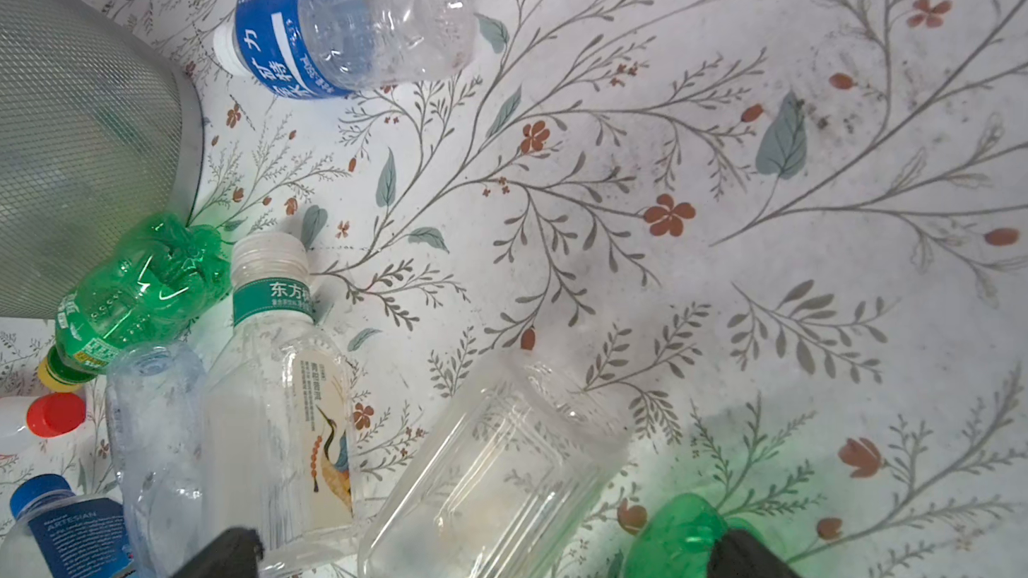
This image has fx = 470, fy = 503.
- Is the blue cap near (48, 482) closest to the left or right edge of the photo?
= left
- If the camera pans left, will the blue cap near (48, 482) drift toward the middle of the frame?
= yes
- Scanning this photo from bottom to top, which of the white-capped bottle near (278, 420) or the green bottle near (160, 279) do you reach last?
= the green bottle
